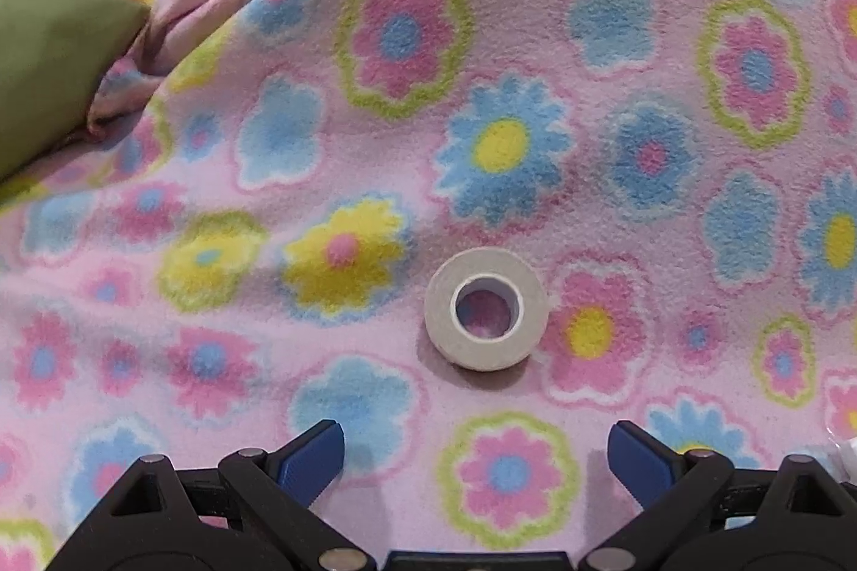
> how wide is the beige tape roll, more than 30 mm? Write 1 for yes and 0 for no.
1
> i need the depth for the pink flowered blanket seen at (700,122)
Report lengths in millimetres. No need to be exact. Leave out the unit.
182
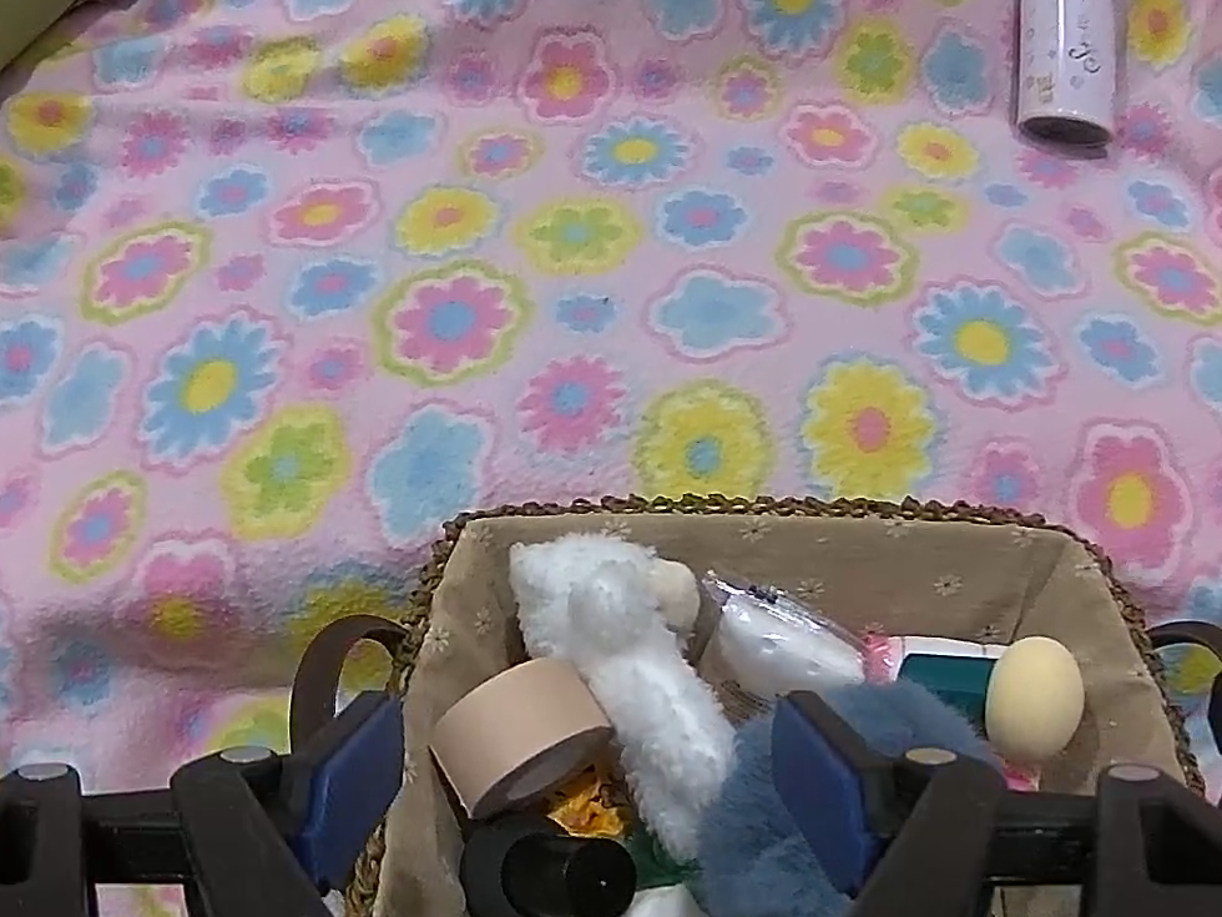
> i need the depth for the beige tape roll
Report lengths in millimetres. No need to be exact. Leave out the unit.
243
